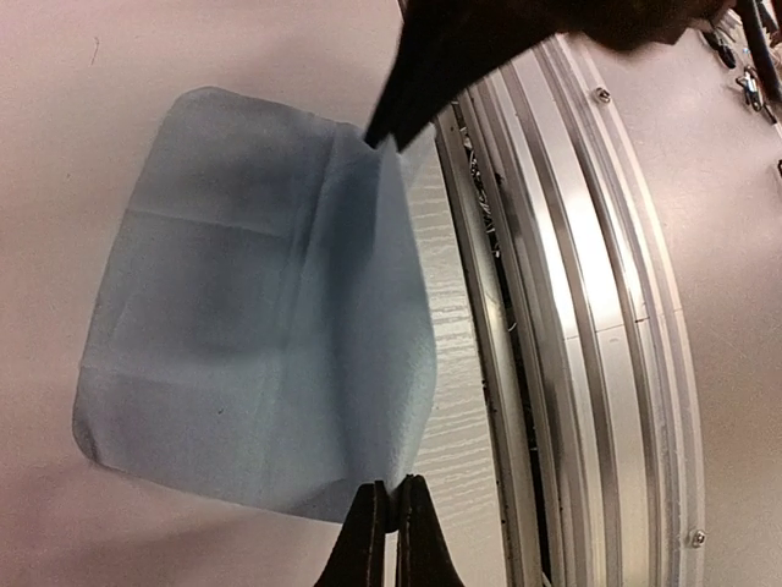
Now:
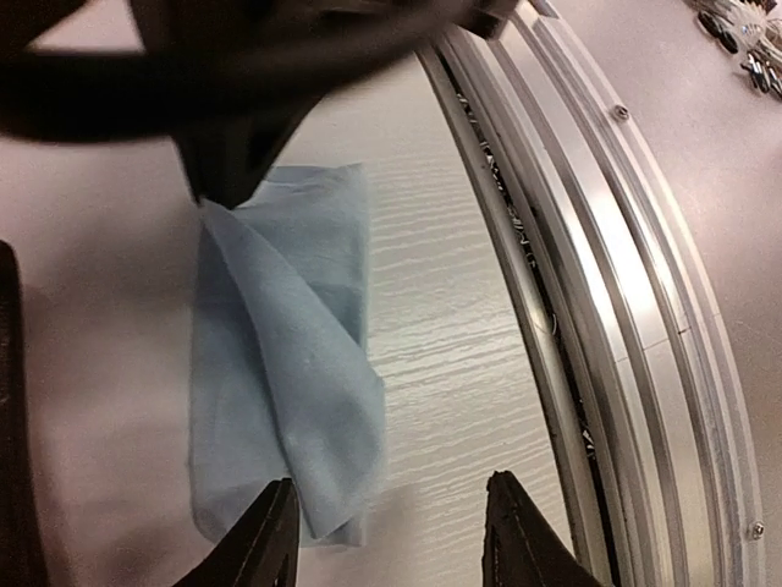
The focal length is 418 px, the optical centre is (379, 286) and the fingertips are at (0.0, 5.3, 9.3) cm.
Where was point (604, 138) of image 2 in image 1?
[581, 117]
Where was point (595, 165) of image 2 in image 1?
[568, 142]
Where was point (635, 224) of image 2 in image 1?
[602, 205]
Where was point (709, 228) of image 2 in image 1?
[679, 222]
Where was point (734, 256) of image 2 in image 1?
[704, 255]
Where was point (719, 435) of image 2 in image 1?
[667, 434]
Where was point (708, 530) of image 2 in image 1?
[647, 534]
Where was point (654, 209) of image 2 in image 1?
[623, 193]
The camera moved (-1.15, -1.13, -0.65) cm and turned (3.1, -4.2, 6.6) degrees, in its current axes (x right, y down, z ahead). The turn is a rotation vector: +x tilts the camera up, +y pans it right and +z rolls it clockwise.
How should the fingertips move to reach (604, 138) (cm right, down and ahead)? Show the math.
Same point in image 1: (581, 117)
Lens distortion: too large to triangulate
Depth by eye ≈ 18.9 cm
Right of the camera ≈ 11.9 cm
Down from the camera ≈ -7.8 cm
Offset = (right, down, depth) - fingertips = (11.9, -7.8, 18.9) - (0.0, 5.3, 9.3) = (11.9, -13.1, 9.6) cm
Between the fingers? no
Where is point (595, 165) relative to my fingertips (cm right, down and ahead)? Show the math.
Same point in image 1: (568, 142)
Lens distortion: too large to triangulate
Depth by eye ≈ 18.1 cm
Right of the camera ≈ 10.7 cm
Down from the camera ≈ -5.9 cm
Offset = (right, down, depth) - fingertips = (10.7, -5.9, 18.1) - (0.0, 5.3, 9.3) = (10.7, -11.2, 8.8) cm
Between the fingers? no
